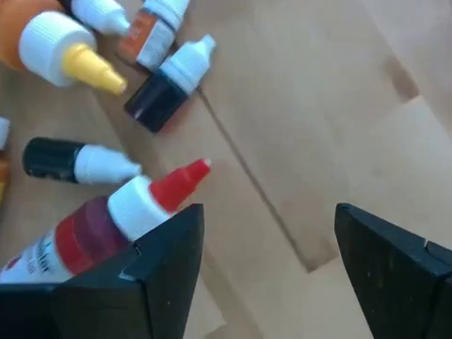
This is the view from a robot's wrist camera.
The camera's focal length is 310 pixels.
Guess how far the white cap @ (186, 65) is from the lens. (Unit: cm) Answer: Approx. 13.1 cm
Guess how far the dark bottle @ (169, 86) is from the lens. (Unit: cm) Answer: Approx. 13.0 cm
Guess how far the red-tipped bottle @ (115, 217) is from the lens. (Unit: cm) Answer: Approx. 11.6 cm
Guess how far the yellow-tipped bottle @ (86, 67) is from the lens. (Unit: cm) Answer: Approx. 12.7 cm
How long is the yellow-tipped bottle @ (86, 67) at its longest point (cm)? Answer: Approx. 2.7 cm
